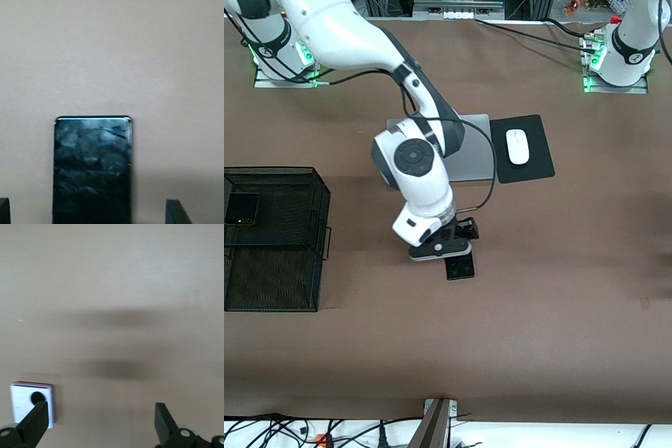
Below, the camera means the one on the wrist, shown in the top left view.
**Question:** How far from the camera would you say the long slim black phone near [91, 191] is? Use a full sentence.
**Answer:** Seen from the camera, the long slim black phone near [91, 191] lies at a depth of 235 millimetres.

